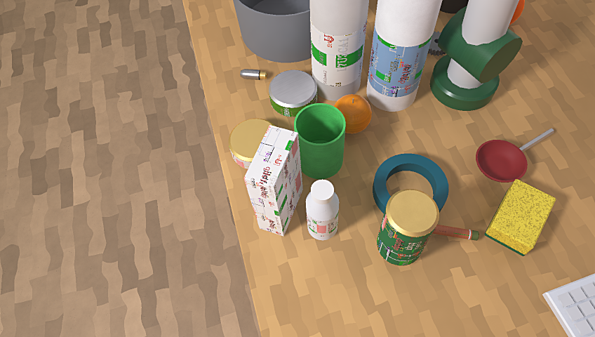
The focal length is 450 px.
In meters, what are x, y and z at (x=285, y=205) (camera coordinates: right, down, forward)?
(-0.017, 0.052, 0.635)

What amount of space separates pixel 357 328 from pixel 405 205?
0.606ft

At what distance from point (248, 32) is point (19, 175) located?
1313mm

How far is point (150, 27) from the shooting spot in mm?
2062

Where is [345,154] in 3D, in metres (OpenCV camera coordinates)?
(0.080, -0.024, 0.754)

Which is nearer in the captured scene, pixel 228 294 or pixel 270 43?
pixel 270 43

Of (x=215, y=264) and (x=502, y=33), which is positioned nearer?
(x=502, y=33)

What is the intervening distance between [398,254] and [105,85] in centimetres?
166.1

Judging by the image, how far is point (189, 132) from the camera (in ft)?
5.764

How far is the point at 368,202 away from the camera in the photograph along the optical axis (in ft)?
2.323

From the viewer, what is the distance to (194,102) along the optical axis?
72.07 inches

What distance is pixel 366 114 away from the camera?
2.403 feet

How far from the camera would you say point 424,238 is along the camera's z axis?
0.565m

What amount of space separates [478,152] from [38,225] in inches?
59.01

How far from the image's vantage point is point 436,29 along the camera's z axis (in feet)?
2.905

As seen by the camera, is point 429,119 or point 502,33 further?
point 429,119

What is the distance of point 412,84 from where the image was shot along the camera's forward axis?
0.741 metres
